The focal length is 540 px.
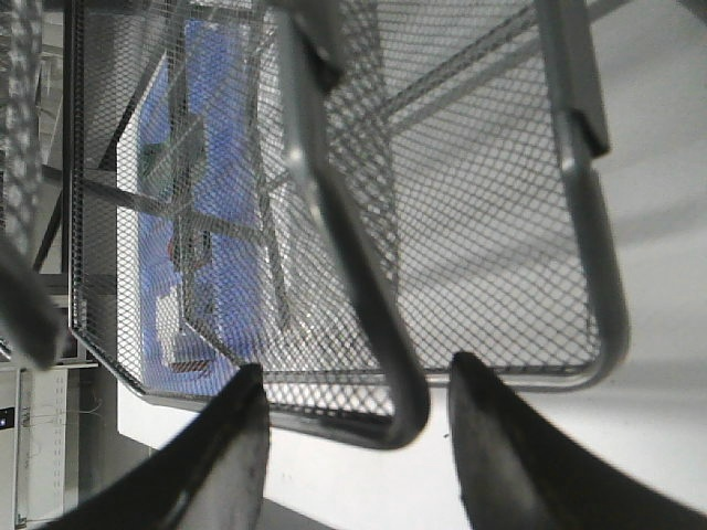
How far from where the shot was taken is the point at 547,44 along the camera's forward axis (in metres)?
0.107

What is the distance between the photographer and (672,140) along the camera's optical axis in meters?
0.162

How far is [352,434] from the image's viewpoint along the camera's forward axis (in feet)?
0.353

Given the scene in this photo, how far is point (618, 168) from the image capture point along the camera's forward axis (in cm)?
17.5

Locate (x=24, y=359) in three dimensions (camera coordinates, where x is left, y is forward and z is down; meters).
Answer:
(0.043, 0.072, 0.014)

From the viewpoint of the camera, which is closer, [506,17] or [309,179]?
[309,179]

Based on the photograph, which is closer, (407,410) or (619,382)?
(407,410)

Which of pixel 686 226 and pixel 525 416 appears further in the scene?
pixel 686 226

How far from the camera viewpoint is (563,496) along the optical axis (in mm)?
64

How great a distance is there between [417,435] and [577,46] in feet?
0.254

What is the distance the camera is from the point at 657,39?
16.6 centimetres

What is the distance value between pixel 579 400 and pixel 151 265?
0.214 m

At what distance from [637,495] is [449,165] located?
175 millimetres

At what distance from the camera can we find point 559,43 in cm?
10.4

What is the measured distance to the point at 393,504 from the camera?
0.264m

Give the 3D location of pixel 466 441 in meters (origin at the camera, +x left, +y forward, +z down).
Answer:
(-0.017, 0.080, 0.028)

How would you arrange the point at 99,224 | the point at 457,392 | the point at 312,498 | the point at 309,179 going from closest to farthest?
the point at 309,179, the point at 457,392, the point at 99,224, the point at 312,498

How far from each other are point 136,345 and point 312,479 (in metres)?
0.134

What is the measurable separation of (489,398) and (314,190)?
0.155ft

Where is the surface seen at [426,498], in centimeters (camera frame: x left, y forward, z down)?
(-3.4, 24.5, 11.0)

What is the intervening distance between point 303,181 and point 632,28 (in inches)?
6.07

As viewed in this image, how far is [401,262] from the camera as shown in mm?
257

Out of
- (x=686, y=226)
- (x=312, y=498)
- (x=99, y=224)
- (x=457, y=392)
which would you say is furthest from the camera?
(x=312, y=498)
